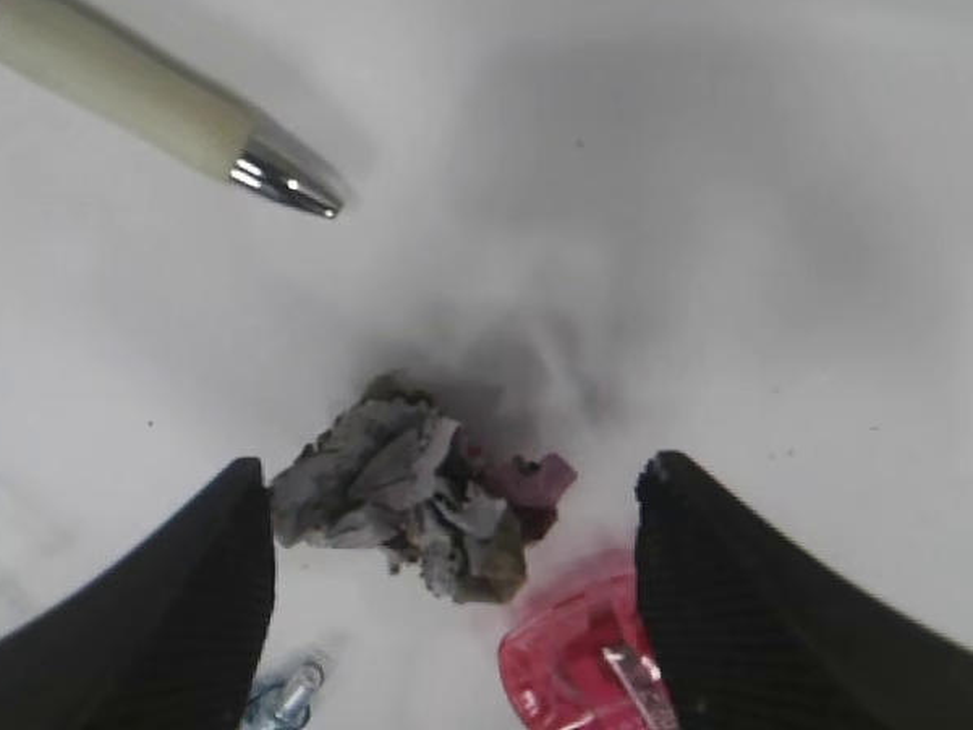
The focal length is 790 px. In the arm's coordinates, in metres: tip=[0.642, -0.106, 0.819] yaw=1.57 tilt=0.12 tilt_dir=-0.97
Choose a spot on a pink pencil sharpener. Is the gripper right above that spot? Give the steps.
Pink pencil sharpener: at (578, 656)
Spot straight below the gripper: (453, 448)
Error right in the image ≈ 0.023 m
Error up in the image ≈ -0.045 m
Image right, in the arm's axes = (cos(yaw), sin(yaw)) = (cos(1.57), sin(1.57)) = (0.001, 1.000)
Image up, in the arm's axes = (-sin(yaw), cos(yaw)) = (-1.000, 0.001)
Move = error right · image right + error up · image up = 0.023 · (0.001, 1.000) + (-0.045) · (-1.000, 0.001) = (0.045, 0.023) m
New position = tip + move = (0.642, -0.106) + (0.045, 0.023) = (0.687, -0.083) m
Length of the move = √(0.045² + 0.023²) = 0.051 m
Lined up (within 0.02 m)? 0.051 ≥ 0.02, so no
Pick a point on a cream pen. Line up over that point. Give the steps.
Cream pen: at (146, 109)
Spot straight below the gripper: (453, 448)
Error right in the image ≈ -0.045 m
Error up in the image ≈ 0.050 m
Image right, in the arm's axes = (cos(yaw), sin(yaw)) = (cos(1.57), sin(1.57)) = (0.001, 1.000)
Image up, in the arm's axes = (-sin(yaw), cos(yaw)) = (-1.000, 0.001)
Move = error right · image right + error up · image up = -0.045 · (0.001, 1.000) + 0.050 · (-1.000, 0.001) = (-0.050, -0.045) m
New position = tip + move = (0.642, -0.106) + (-0.050, -0.045) = (0.592, -0.151) m
Length of the move = √((-0.050)² + (-0.045)²) = 0.067 m
Lined up before the move (within 0.02 m)? 0.067 ≥ 0.02, so no
